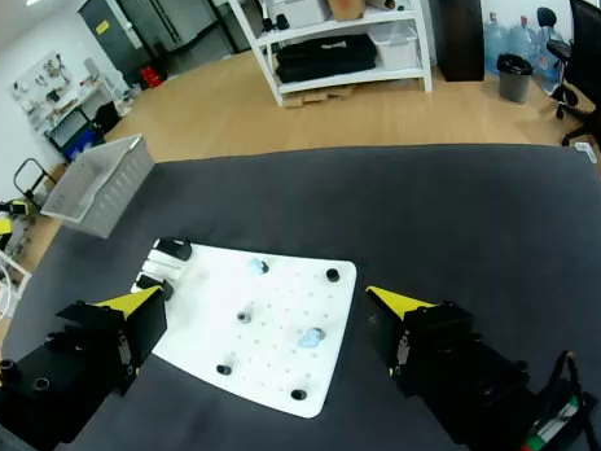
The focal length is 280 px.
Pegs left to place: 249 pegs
I'd like the distance from the camera to pixel [437, 139]. A rough figure will do.
About 1.3 metres
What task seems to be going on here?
A two-armed robot seems to be placing or removing small pieces on a board with holes.
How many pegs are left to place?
There are 249 pegs left to place.
Compute the depth of pixel [92, 128] in camera coordinates. A rough figure will do.
About 2.9 metres
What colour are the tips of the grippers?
The gripper tips are yellow.
Who's closer to the camera, the white board at pixel [262, 360] or pixel [114, 74]?
The white board at pixel [262, 360]
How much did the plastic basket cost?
Can't tell from the photo.
Q: distance between pixel [368, 112] and the white board at pixel [262, 360]? A rough figure will do.
About 1.7 metres
